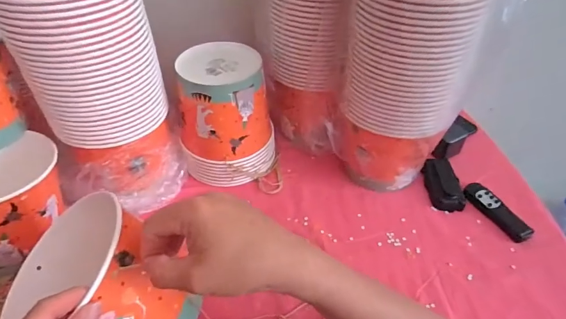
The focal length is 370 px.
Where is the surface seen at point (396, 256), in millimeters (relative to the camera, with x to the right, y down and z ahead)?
(166, 141, 542)

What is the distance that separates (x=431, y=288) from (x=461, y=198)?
0.571ft

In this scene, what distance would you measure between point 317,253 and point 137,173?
0.36 m

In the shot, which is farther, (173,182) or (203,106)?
(173,182)

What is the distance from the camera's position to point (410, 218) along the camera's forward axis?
591 mm

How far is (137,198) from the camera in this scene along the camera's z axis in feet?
1.87

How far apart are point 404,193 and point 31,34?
1.882ft

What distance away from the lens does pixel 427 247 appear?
1.822 ft

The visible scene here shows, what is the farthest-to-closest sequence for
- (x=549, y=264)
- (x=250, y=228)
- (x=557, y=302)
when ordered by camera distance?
(x=549, y=264), (x=557, y=302), (x=250, y=228)

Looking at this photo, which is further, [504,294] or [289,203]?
[289,203]

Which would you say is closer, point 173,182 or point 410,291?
point 410,291

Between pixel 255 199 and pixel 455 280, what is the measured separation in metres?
0.32

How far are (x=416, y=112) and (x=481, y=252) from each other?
235 millimetres

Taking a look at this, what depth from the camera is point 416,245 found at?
556 mm

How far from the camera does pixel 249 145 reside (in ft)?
1.96

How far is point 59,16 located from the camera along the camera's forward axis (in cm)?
45.1

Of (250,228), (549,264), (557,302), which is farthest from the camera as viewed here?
(549,264)

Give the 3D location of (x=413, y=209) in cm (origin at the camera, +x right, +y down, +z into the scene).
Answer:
(21.2, 8.1, 60.5)

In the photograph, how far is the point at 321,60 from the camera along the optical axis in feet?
1.79

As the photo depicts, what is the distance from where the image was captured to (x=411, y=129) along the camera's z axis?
52.4 centimetres

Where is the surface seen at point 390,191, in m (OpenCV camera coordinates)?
(0.179, 0.053, 0.621)

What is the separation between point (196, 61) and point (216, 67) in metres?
0.03

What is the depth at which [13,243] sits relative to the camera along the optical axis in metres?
0.47
